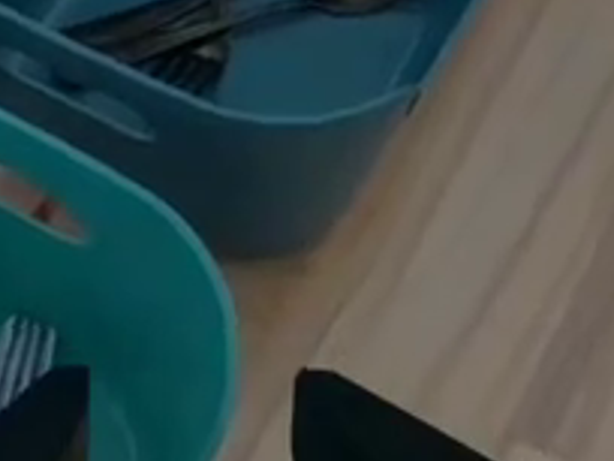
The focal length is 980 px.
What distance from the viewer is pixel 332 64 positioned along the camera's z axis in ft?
1.334

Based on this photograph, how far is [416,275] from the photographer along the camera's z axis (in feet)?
1.207

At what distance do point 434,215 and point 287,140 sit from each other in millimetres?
132

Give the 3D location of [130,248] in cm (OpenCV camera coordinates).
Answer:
(-4.7, 0.5, 25.4)

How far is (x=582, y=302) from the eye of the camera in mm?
370

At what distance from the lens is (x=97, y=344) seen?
310mm

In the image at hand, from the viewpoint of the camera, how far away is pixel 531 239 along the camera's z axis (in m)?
0.380

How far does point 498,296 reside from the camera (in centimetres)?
36.8

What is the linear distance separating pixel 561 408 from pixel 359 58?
0.514 feet

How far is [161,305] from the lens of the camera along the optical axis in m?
0.261

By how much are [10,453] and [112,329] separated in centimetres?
22.1

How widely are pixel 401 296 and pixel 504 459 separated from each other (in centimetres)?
6.5

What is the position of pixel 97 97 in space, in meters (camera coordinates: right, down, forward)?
(-0.082, -0.052, 0.373)

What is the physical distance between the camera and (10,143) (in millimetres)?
248

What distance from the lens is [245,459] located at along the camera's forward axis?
0.327 meters

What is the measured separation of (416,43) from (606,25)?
0.264ft

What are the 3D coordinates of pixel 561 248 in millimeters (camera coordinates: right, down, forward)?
(90, 7, 380)

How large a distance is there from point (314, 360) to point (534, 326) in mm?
79
